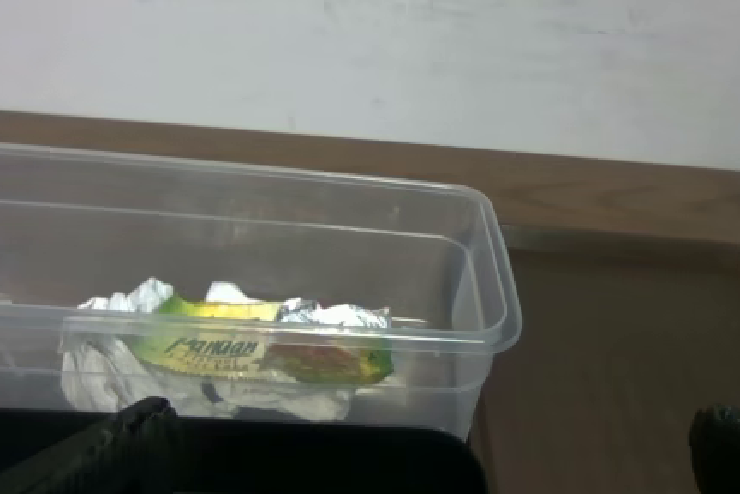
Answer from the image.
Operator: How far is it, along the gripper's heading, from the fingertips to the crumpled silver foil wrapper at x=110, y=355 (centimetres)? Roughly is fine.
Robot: 10 cm
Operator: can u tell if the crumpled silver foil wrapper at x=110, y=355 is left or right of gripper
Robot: Left
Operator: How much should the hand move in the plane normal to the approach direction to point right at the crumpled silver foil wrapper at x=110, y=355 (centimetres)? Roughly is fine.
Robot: Left by 13 cm / down by 7 cm
